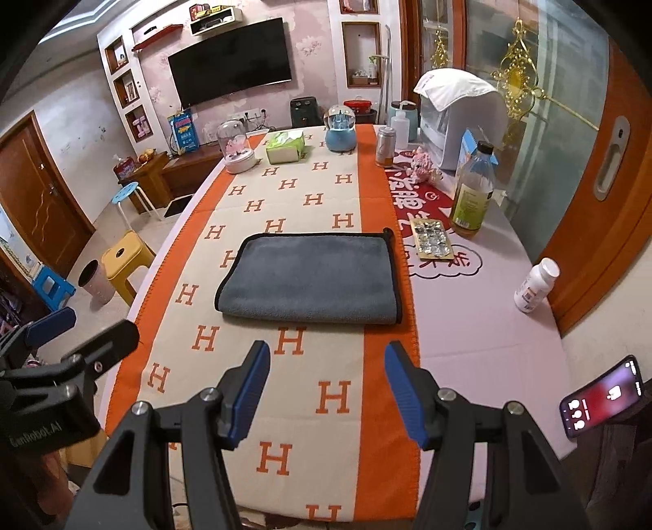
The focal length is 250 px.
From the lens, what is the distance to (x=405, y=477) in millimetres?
229

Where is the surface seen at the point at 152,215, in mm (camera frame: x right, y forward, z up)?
(-1803, 2045, 676)

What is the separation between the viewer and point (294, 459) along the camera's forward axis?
10.18 inches

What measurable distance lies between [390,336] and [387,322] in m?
0.023

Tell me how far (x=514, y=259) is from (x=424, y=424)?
0.508 m

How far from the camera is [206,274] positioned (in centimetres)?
46.1

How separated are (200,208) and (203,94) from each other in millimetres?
1948

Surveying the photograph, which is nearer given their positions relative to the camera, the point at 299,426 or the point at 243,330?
the point at 299,426

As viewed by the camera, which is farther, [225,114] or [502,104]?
[225,114]

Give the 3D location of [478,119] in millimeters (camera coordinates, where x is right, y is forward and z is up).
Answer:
(380, 445, 406)

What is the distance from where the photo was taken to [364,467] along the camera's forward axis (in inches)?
9.64

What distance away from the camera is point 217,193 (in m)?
0.649

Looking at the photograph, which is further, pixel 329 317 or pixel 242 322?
pixel 242 322

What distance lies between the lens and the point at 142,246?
3.536ft

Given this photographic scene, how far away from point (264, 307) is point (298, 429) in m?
0.187

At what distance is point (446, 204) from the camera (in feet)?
1.733

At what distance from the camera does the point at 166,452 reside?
0.208 feet

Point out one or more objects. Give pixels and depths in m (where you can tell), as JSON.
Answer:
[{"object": "phone", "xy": [603, 398]}, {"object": "blister pack", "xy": [432, 241], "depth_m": 0.452}, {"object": "white pill bottle", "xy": [534, 285], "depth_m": 0.300}]
